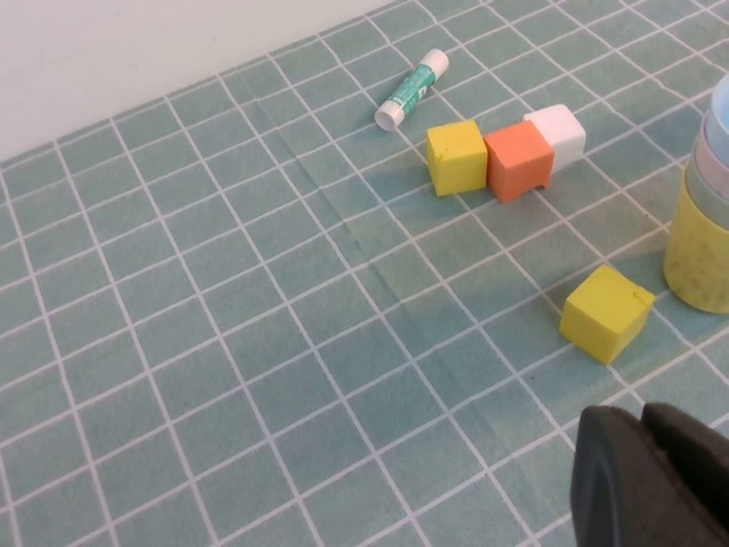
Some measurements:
Would the orange block at column 519, row 154 make it through a 10cm-wide passage?
A. Yes
B. No
A. Yes
Tell me the distance between the camera and the yellow cup at column 697, row 255.
A. 328cm
B. 160cm
C. 38cm
D. 78cm
C. 38cm
